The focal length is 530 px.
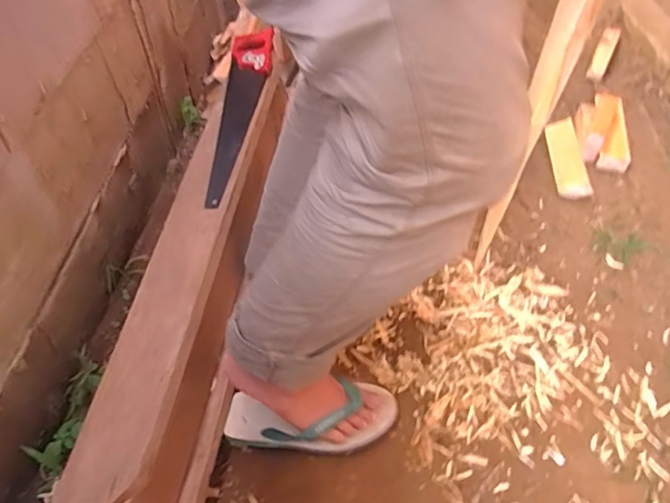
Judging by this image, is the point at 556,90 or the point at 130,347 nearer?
the point at 130,347

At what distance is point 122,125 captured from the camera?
1.030 m

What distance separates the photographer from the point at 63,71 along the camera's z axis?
32.70 inches

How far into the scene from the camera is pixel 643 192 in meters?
1.290

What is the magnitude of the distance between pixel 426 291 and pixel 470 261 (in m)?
0.130

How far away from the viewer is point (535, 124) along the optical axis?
0.874m

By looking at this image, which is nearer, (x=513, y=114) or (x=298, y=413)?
(x=513, y=114)

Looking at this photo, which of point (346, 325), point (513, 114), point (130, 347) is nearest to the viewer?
point (513, 114)

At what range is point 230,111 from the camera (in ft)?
3.394

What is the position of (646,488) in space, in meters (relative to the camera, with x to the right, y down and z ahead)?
(0.466, 0.354, 0.797)

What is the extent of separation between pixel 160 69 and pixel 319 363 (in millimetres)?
841

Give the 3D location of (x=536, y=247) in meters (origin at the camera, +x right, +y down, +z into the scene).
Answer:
(0.447, -0.010, 1.182)

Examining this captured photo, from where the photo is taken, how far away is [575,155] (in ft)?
4.295

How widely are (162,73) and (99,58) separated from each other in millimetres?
289

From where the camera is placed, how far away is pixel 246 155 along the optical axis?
0.945 m

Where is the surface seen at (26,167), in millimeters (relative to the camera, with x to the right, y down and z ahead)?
(-437, -119, 756)

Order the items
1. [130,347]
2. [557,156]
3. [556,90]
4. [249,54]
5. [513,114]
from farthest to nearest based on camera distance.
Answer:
[557,156]
[249,54]
[556,90]
[130,347]
[513,114]

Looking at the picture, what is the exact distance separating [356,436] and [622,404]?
0.468 metres

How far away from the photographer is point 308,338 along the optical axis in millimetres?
626

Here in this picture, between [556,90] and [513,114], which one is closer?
[513,114]

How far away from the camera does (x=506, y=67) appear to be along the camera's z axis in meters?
0.376

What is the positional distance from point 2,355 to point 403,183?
628mm

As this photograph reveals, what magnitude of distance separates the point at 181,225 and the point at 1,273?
0.259 metres
